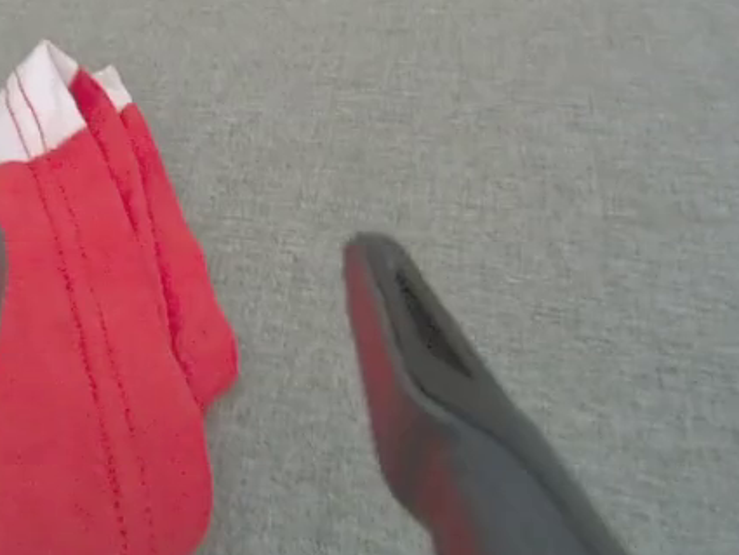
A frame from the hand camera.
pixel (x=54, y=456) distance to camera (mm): 152
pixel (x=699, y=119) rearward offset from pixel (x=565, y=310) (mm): 42
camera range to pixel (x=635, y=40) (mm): 270
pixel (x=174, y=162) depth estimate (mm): 227
